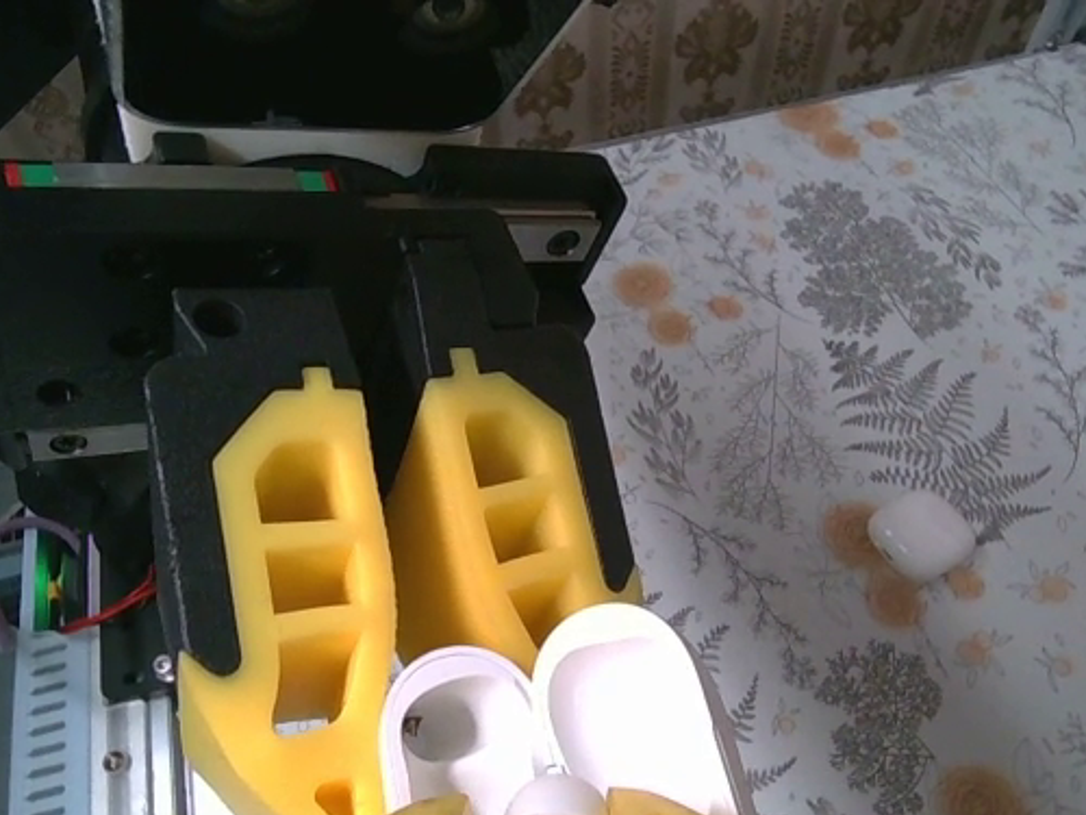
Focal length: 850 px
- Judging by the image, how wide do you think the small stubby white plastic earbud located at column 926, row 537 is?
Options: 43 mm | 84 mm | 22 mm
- 43 mm
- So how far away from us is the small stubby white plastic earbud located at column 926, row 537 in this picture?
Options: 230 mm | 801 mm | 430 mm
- 430 mm
